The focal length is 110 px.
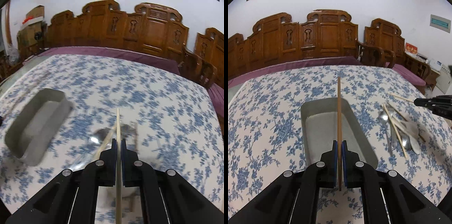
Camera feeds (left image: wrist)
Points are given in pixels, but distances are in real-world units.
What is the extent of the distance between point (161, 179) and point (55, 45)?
6.474ft

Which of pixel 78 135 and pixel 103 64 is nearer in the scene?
pixel 78 135

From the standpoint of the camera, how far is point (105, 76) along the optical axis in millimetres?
415

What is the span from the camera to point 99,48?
1041 millimetres

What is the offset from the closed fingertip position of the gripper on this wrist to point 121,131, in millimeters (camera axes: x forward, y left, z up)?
(123, -13, -6)

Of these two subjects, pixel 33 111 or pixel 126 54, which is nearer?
pixel 33 111

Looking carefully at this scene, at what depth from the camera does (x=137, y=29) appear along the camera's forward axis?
87.2 cm

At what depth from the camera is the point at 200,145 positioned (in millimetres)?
214

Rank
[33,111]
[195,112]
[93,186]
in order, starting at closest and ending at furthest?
[93,186]
[33,111]
[195,112]

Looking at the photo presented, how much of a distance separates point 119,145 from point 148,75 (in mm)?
402

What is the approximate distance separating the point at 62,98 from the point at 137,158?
0.270 metres

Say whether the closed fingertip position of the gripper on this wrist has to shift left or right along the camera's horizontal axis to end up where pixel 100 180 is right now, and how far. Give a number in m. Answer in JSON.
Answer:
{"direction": "left", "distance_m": 0.018}

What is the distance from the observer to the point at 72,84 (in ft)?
1.251

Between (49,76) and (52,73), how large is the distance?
0.027m

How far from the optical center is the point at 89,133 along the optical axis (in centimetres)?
24.7

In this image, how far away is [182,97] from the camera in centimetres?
34.3

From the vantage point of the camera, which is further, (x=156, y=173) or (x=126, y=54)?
(x=126, y=54)

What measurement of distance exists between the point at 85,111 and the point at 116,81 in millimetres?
174

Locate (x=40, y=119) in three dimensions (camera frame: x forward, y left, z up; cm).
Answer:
(26.7, 21.7, -2.1)

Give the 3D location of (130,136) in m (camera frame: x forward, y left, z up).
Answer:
(0.242, -0.043, -0.057)

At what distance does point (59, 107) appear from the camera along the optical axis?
23.7cm

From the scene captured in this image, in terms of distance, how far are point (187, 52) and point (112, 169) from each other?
0.989 m

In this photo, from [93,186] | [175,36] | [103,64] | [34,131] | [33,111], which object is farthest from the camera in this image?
[175,36]

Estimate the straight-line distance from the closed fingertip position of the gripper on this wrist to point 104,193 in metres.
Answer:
0.119

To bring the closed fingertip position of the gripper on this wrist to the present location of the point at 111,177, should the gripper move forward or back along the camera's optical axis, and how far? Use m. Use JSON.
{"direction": "back", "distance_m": 0.061}

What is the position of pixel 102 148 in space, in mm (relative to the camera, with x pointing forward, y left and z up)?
(223, 22, -79)

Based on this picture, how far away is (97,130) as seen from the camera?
0.253 m
